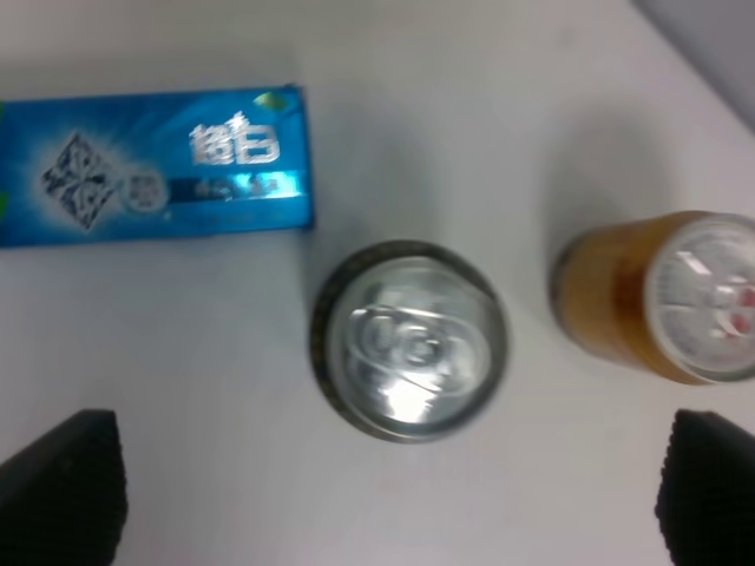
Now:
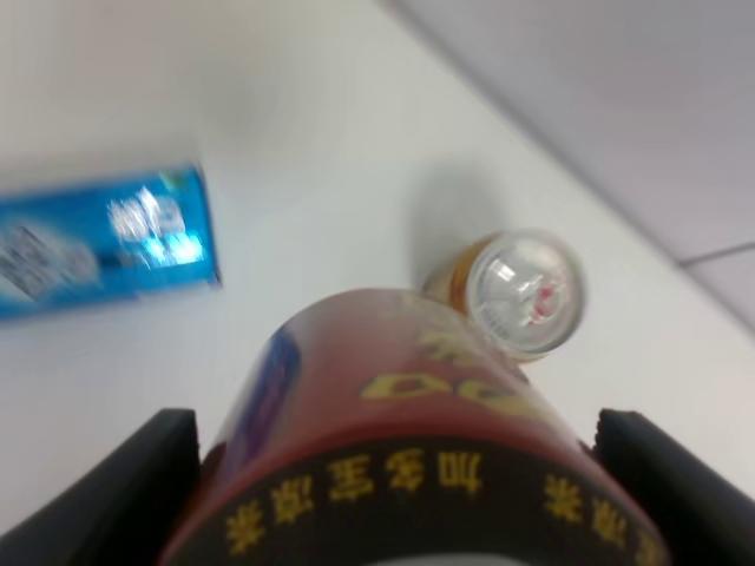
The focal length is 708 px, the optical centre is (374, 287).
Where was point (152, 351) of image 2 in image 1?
[224, 305]
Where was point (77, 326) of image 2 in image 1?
[138, 264]
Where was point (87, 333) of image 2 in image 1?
[150, 274]
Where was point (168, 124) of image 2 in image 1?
[265, 23]
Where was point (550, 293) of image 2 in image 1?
[751, 302]
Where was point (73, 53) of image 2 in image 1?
out of view
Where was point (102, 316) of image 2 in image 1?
[168, 256]
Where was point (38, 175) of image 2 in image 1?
[104, 73]
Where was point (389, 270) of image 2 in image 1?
[517, 235]
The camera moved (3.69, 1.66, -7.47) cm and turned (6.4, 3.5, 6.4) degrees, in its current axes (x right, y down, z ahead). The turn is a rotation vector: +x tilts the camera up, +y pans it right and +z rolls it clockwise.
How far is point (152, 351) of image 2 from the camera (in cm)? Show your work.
Same point in image 1: (224, 305)
Lens distortion: small
With the camera's turn undone = (224, 305) rotated by (-6.4, -3.5, -6.4) degrees = (184, 405)
Shift in y = 405 - 351 = 54 px
Pixels from centre = 405 - 287 = 118 px
Depth = (focal length * move down - pixels from centre * move ahead) / shift = (708 * 1.66 - 118 * (-7.47)) / 54 = (1175.28 - (-881.46)) / 54 = 2056.74 / 54 = 38.1 cm
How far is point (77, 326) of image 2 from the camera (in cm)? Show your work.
Same point in image 1: (138, 264)
Lens distortion: small
With the camera's turn undone = (138, 264) rotated by (-6.4, -3.5, -6.4) degrees = (91, 373)
Shift in y = 373 - 326 = 47 px
Pixels from centre = 373 - 287 = 86 px
Depth = (focal length * move down - pixels from centre * move ahead) / shift = (708 * 1.66 - 86 * (-7.47)) / 47 = (1175.28 - (-642.42)) / 47 = 1817.7 / 47 = 38.7 cm
